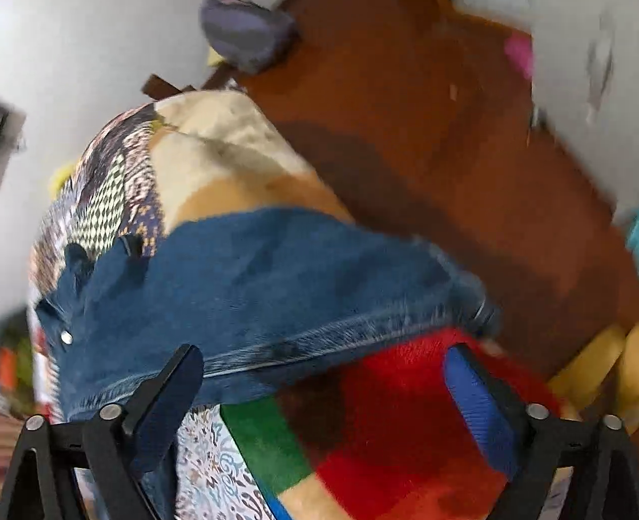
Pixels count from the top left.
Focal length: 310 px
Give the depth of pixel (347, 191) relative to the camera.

about 83.9 centimetres

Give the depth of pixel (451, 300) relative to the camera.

about 13.9 centimetres

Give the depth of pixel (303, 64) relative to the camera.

about 108.7 centimetres

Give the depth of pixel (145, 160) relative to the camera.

about 34.0 centimetres

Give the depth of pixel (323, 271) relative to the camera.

about 15.7 centimetres

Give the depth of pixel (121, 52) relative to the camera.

about 97.4 centimetres

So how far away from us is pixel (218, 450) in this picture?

about 15.7 centimetres

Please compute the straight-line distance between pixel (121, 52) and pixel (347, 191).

about 127.2 centimetres

